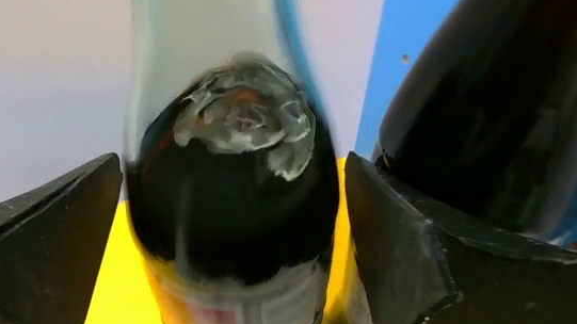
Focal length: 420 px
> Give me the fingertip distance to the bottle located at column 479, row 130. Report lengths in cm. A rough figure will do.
Close to 8 cm.
